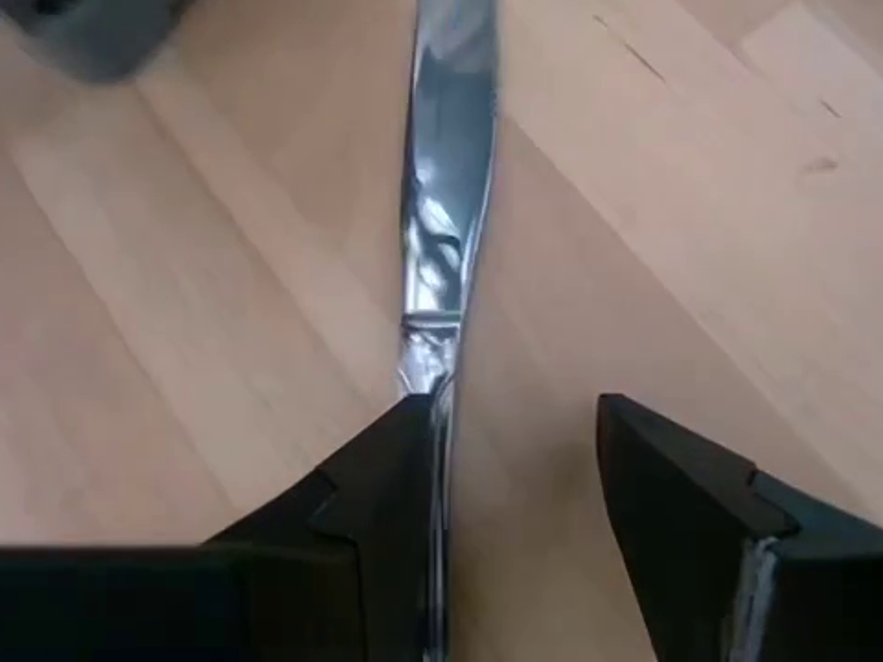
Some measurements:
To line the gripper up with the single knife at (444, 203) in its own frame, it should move 0.01 m left and 0.04 m up.
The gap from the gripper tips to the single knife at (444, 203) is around 0.05 m.
